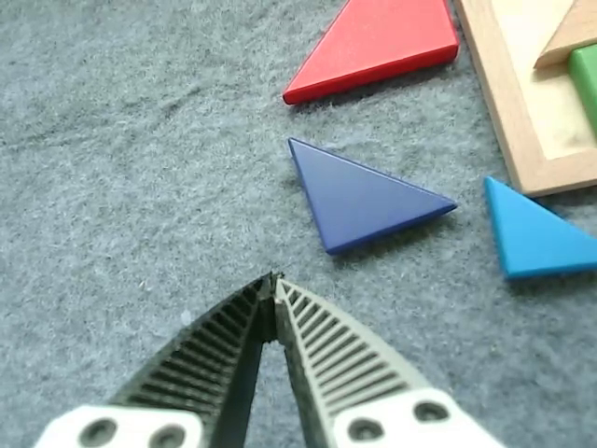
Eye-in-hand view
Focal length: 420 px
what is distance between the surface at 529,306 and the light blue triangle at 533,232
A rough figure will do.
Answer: Around 2 centimeters.
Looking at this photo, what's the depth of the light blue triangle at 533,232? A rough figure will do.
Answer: Around 13 centimeters.
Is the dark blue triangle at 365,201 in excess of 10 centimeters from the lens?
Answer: Yes.
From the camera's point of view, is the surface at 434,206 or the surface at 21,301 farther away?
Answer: The surface at 21,301.
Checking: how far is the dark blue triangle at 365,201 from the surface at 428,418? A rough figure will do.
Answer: Around 8 centimeters.
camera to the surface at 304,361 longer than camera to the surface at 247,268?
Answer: No.
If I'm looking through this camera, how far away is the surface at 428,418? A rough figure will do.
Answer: Around 7 centimeters.
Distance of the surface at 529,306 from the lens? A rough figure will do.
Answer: Around 13 centimeters.
